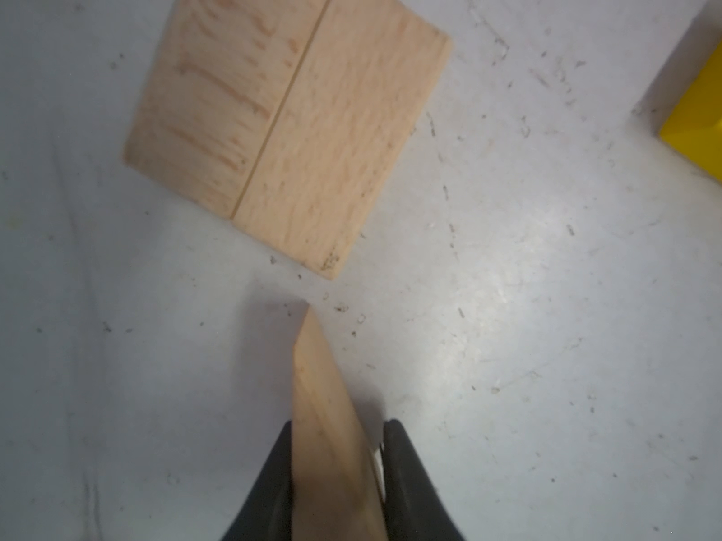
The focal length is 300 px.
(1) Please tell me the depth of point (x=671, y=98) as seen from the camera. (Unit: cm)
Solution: Somewhere near 8.6 centimetres.
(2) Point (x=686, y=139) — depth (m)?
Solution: Its depth is about 0.082 metres.
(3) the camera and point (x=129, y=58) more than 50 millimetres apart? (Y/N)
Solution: Y
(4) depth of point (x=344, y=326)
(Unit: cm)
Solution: Roughly 9.5 centimetres from the viewpoint.
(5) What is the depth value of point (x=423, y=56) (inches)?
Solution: About 2.7 inches from the camera.
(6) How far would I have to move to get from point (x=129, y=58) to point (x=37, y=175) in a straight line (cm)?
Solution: That's roughly 4.2 centimetres.
